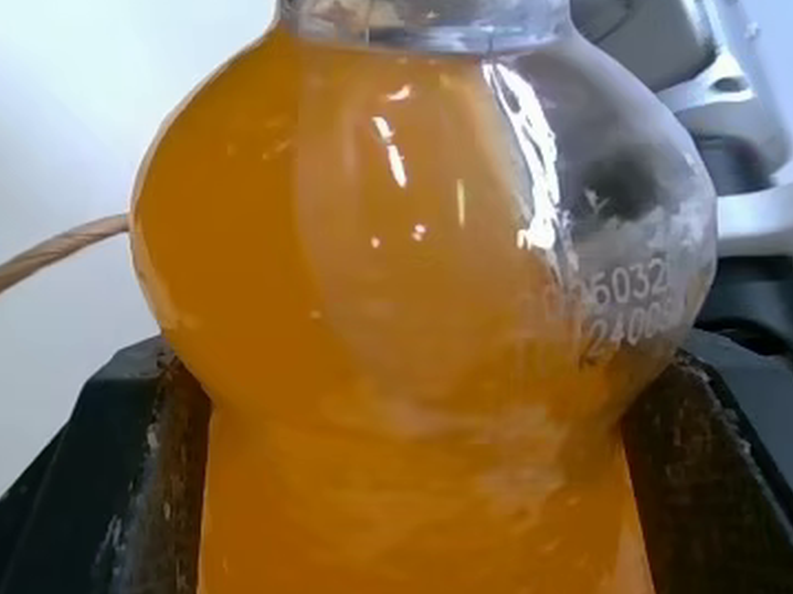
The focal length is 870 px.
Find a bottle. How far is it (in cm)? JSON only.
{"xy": [425, 228], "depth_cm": 7.1}
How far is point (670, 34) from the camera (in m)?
0.230
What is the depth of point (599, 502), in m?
0.086
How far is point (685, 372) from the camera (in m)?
0.081
